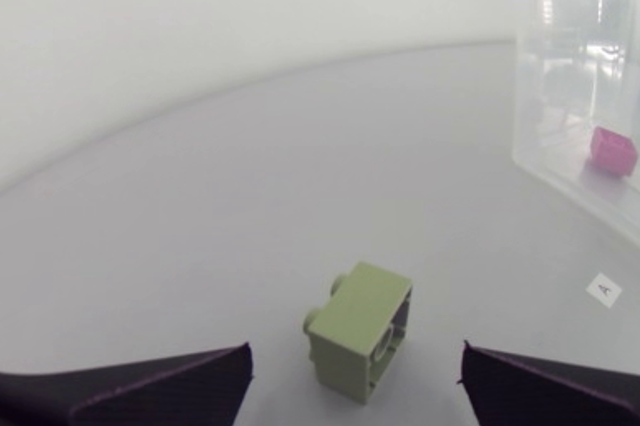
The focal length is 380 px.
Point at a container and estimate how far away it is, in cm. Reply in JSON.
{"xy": [639, 60], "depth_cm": 26.8}
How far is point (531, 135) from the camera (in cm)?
20.6
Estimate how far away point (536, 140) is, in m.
0.204
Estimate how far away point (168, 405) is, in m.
0.061
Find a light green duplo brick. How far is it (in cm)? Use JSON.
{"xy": [355, 329], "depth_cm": 10.3}
